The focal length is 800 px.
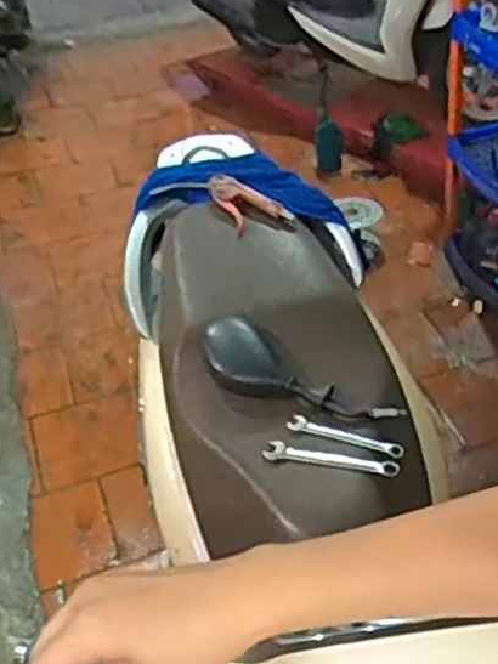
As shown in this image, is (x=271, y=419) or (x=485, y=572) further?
(x=271, y=419)

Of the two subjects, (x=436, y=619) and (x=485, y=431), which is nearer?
(x=436, y=619)

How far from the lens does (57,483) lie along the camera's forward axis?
6.852 ft

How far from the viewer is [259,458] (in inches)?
40.66

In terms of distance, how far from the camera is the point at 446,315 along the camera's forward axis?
241.8 cm

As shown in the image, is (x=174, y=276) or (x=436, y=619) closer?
(x=436, y=619)

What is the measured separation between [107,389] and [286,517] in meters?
1.486

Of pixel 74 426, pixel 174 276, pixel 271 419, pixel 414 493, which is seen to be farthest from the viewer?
pixel 74 426

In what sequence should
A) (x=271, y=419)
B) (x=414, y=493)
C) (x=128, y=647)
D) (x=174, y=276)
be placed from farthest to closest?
(x=174, y=276), (x=271, y=419), (x=414, y=493), (x=128, y=647)

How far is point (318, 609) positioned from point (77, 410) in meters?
1.966

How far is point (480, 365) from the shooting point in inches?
87.11

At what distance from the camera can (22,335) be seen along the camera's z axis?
2.625 metres

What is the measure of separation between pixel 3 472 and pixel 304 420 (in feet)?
4.342

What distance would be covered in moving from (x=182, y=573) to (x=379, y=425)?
62.7cm

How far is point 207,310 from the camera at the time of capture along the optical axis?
122.5 cm

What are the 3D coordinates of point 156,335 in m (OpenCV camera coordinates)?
(-0.138, 0.011, 1.256)

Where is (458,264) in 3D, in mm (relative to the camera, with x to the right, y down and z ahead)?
(656, -207, 2489)

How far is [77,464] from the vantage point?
2135 millimetres

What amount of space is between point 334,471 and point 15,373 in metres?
1.685

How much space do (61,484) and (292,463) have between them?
1.219 meters

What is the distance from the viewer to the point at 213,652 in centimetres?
42.1

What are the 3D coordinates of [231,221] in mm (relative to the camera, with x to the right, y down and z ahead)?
(-24, -171, 1329)

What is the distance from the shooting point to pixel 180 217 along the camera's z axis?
53.96 inches
